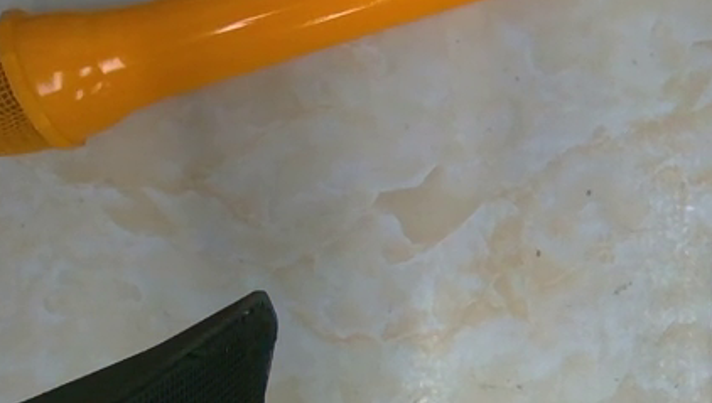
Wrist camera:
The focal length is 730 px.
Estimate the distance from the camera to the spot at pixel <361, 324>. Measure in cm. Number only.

30.8

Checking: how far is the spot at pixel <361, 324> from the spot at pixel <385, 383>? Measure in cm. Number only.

2.7

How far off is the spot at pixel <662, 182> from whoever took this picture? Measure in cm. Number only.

29.8

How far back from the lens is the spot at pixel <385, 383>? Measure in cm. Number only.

30.9

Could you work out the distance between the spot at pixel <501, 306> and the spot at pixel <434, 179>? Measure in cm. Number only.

6.1

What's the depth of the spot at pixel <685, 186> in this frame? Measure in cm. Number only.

29.8

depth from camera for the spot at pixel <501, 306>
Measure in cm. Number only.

30.5

